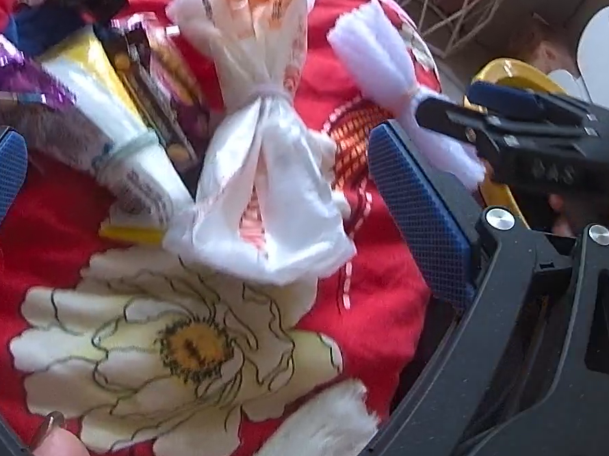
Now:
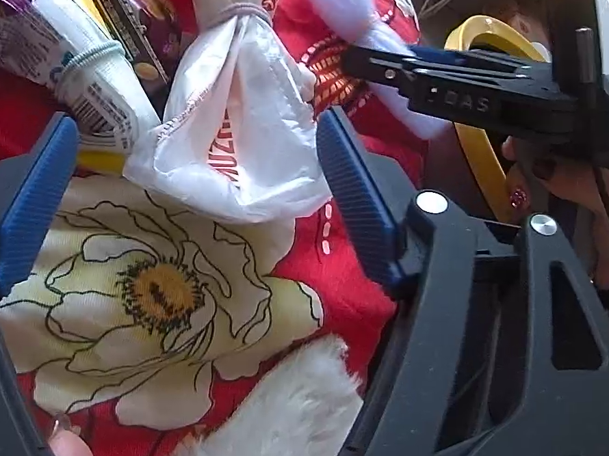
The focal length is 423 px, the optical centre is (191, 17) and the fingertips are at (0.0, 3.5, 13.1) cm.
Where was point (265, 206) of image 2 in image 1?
[291, 269]
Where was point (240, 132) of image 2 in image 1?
[266, 205]
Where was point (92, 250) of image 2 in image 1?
[133, 312]
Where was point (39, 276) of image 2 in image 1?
[85, 336]
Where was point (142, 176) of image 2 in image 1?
[180, 248]
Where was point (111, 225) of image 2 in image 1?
[150, 290]
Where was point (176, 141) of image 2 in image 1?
[211, 216]
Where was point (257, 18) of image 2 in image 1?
[279, 99]
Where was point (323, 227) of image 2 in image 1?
[344, 283]
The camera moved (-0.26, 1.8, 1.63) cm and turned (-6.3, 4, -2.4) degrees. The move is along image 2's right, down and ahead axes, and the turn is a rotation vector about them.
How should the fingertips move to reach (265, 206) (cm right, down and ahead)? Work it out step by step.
Match in image 1: (291, 269)
Lens distortion: too large to triangulate
Depth by eye ≈ 12.2 cm
Right of the camera ≈ 2.3 cm
Down from the camera ≈ 6.0 cm
Offset = (right, down, depth) - fingertips = (2.3, 6.0, 12.2) - (0.0, 3.5, 13.1) = (2.3, 2.5, -0.9) cm
If I closed now, would that point be between the fingertips? no
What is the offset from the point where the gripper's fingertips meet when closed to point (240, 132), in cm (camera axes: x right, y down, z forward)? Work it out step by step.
Match in image 1: (266, 205)
Lens distortion: too large to triangulate
Depth by eye ≈ 13.9 cm
Right of the camera ≈ 1.7 cm
Down from the camera ≈ 3.9 cm
Offset = (right, down, depth) - fingertips = (1.7, 3.9, 13.9) - (0.0, 3.5, 13.1) = (1.7, 0.4, 0.8) cm
If I closed now, would that point be between the fingertips? maybe
